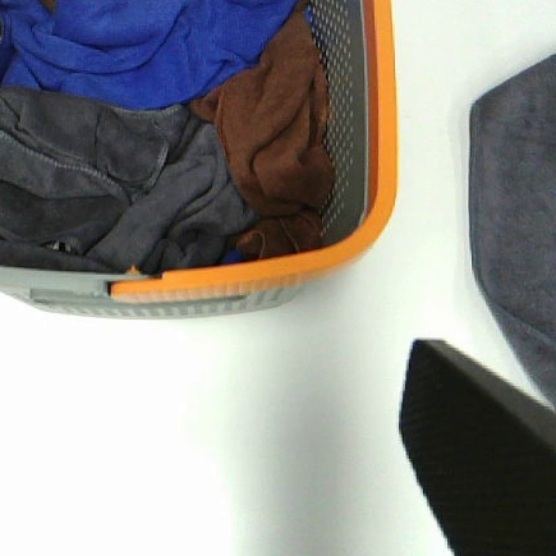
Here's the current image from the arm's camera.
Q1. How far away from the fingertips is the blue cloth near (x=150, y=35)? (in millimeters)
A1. It measures 413 mm.

